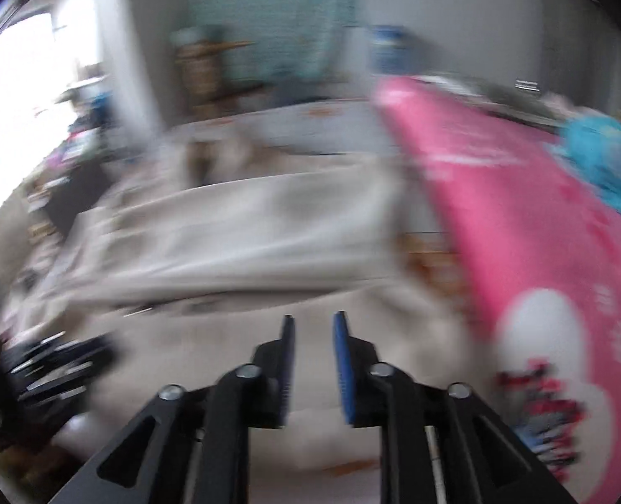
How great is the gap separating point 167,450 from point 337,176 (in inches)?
11.31

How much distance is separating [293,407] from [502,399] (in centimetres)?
15.0

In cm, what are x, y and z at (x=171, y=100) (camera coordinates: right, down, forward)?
(-100.2, -109.8, 142.7)

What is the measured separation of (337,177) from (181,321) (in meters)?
0.220

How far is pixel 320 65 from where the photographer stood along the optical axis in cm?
151.0

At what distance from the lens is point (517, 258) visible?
0.174 meters

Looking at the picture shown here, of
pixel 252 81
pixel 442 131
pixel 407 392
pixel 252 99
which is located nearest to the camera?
pixel 407 392

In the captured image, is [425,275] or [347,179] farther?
[347,179]

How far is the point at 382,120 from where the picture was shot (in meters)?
0.444

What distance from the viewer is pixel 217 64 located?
1.450 m

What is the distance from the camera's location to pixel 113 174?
58.08 inches

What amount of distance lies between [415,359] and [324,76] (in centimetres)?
198.5

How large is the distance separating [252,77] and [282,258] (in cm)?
196.1

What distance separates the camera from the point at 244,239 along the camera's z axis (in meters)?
0.240

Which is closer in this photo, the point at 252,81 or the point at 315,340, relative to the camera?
the point at 315,340

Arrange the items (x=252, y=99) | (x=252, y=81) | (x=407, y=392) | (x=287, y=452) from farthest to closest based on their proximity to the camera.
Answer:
(x=252, y=99) > (x=252, y=81) > (x=287, y=452) > (x=407, y=392)

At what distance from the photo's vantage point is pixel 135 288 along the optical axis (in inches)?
8.20

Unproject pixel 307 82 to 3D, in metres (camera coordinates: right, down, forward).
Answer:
(-0.024, -1.264, 1.618)

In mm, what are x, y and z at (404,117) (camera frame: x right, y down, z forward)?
(187, -272, 443)

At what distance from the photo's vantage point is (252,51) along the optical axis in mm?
1433

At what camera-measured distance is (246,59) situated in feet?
4.796

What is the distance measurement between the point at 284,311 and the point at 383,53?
1.794m

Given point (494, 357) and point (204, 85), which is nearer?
point (494, 357)
